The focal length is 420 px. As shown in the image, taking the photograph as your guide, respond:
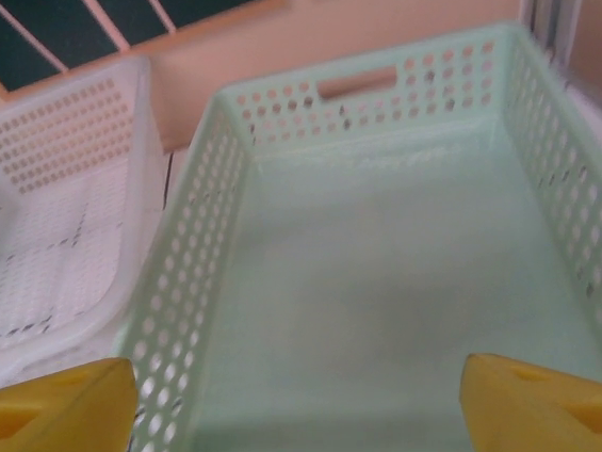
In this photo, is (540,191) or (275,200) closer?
(540,191)

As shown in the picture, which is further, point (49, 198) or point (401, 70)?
point (49, 198)

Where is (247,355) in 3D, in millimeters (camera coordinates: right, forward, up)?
(-36, 283, -87)

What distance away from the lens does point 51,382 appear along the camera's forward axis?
3.01 inches

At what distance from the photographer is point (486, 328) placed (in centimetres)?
25.1

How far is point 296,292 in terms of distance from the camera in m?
0.306

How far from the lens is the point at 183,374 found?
26.0 centimetres

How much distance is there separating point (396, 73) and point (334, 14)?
137 millimetres

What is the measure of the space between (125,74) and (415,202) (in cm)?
32.6

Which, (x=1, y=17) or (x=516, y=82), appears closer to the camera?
(x=516, y=82)

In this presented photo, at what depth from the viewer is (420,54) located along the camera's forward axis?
33.6 cm

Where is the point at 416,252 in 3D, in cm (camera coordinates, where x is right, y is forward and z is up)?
(8.1, 30.0, -1.8)

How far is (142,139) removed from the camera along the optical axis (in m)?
0.306

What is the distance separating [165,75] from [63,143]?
0.139 m

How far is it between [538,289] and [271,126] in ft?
0.839

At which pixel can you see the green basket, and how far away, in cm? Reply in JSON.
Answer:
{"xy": [182, 316], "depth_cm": 26.9}

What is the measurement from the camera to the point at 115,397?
0.272ft

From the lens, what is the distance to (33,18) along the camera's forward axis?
40.1 cm
